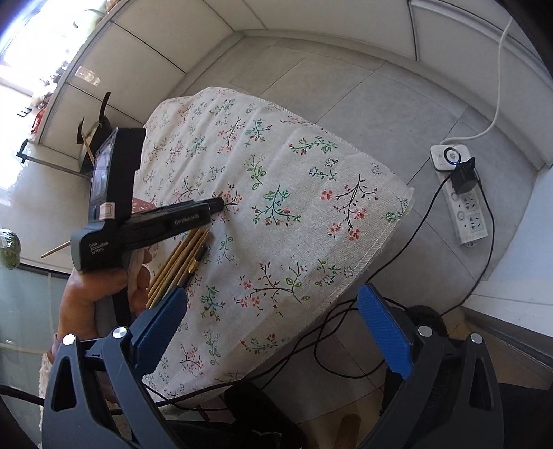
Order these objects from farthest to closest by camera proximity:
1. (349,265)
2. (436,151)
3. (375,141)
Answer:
1. (375,141)
2. (436,151)
3. (349,265)

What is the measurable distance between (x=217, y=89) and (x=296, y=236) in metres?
0.351

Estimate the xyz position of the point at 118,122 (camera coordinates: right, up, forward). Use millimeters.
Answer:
(-916, 626, 896)

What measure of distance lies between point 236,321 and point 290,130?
8.75 inches

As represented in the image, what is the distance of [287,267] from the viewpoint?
0.635 feet

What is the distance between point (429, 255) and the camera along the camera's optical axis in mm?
335

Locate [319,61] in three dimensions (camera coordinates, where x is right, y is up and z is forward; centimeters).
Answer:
(16.9, 60.1, 57.9)

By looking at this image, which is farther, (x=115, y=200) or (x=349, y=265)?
(x=349, y=265)

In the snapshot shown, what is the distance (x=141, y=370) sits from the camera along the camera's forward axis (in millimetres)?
56

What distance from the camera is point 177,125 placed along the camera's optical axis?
38.7 centimetres

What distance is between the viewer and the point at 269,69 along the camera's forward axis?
0.697 meters

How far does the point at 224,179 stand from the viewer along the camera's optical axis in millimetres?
264

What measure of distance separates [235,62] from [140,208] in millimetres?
1007

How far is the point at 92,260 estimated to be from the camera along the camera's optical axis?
10.6cm

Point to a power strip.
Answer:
[459,204]

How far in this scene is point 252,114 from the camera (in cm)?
26.8

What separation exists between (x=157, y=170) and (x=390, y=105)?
585 mm

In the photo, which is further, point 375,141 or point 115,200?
point 375,141
